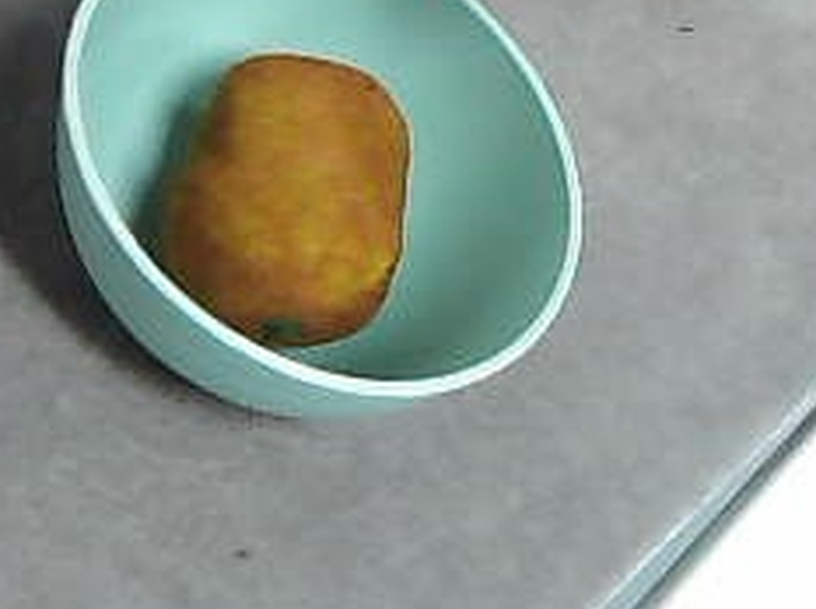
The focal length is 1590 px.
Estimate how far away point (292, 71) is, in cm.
35.6
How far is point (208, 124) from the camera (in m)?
0.349
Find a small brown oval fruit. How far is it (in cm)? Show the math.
Position in the image: (281, 215)
Opposite edges: (170, 190), (404, 210)
Apparent size = √((404 - 170)² + (210 - 190)²) = 235 px
Actual size ≈ 5.1 cm
Depth = focal length × actual size / apparent size = 1590 × 5.1 / 235 = 34.5 cm
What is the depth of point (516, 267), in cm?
36.3
